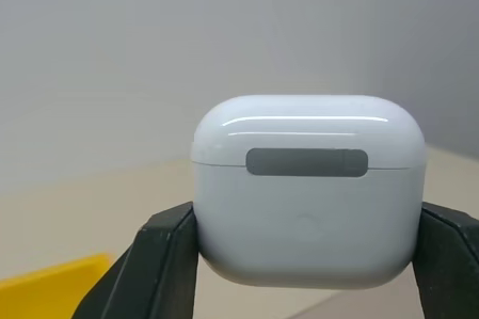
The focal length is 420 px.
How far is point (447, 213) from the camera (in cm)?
8.8
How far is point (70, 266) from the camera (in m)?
0.279
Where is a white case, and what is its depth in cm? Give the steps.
Pixel: (310, 179)
Edge pixels: (195, 192), (421, 192)
Size in pixels = 421 - 195 = 226 px
Physical size ~ 4.7 cm
Depth = focal length * physical size / size in pixels = 420 * 4.7 / 226 = 8.7 cm
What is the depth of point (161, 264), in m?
0.071
